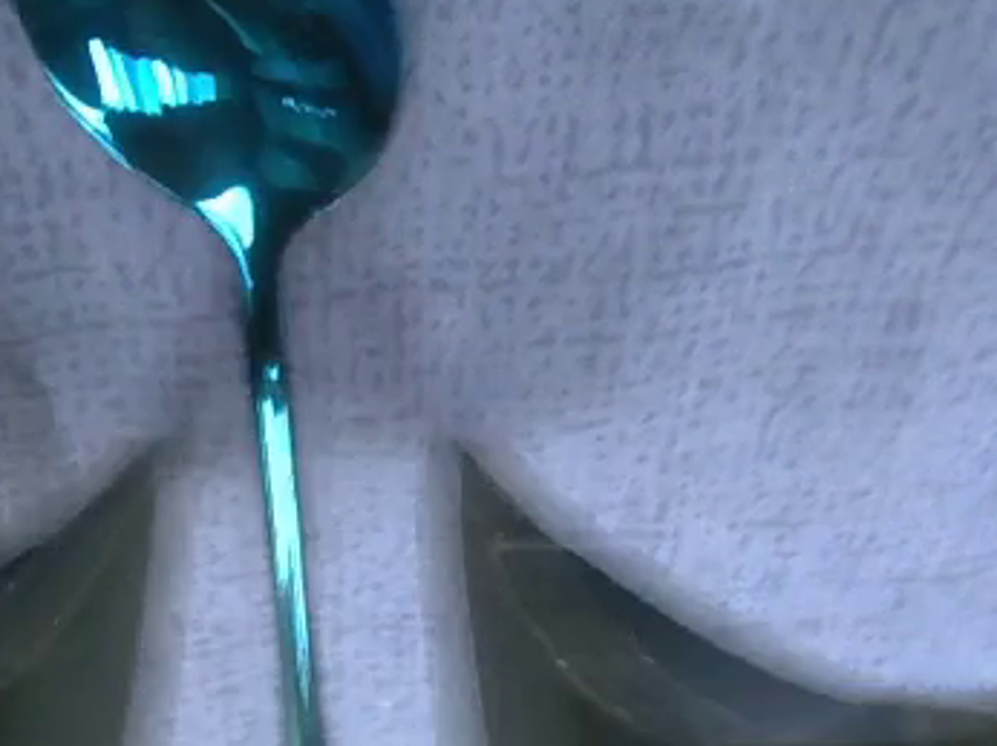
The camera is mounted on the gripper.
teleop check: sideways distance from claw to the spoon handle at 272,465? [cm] 0.4 to the left
